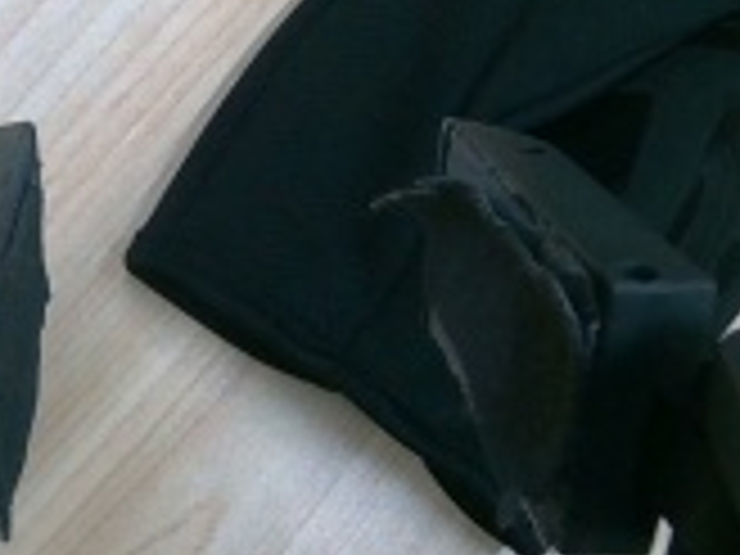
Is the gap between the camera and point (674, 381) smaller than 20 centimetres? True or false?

true

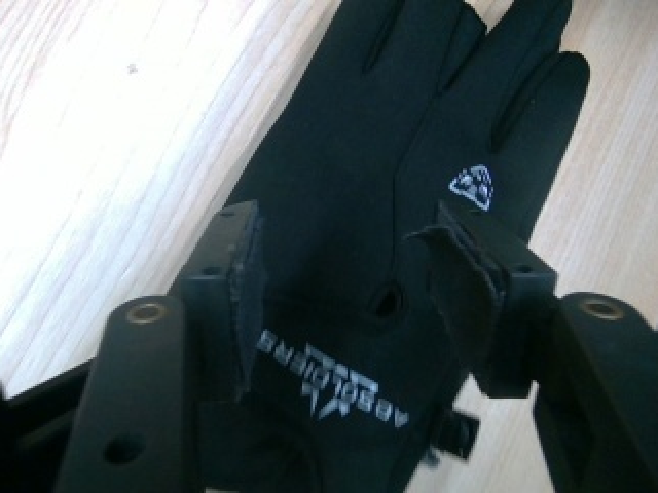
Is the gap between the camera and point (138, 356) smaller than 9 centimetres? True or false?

true

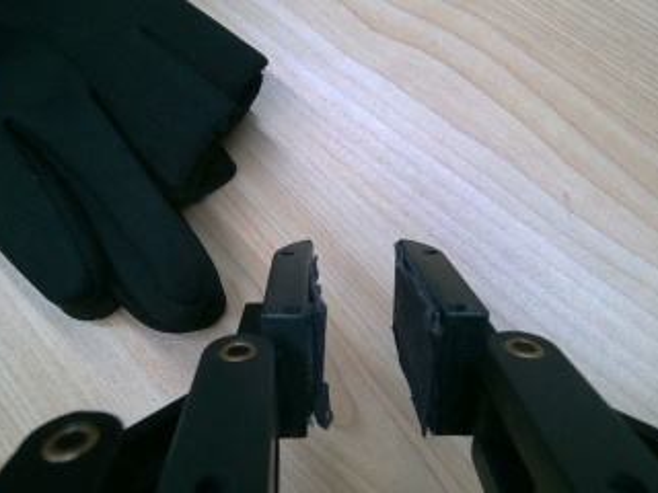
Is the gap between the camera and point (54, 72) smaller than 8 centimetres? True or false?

false

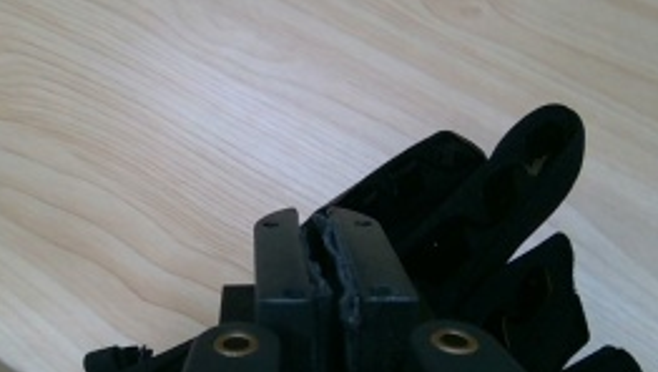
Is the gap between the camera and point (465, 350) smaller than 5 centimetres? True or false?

false

